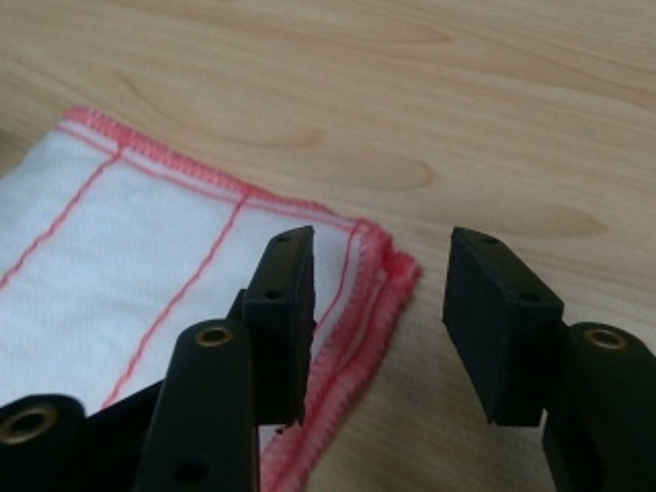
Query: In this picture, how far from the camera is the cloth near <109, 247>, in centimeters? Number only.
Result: 14.6
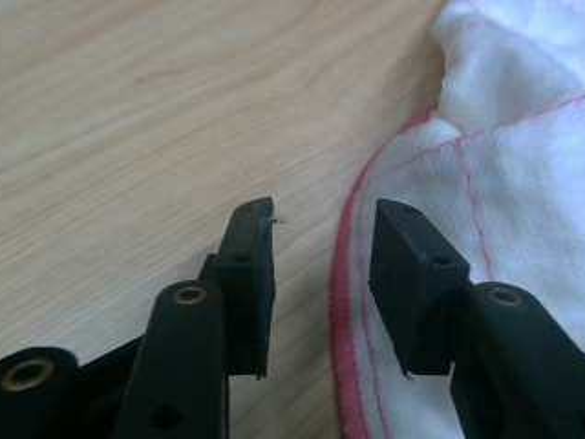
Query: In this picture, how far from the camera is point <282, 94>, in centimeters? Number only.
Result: 16.0
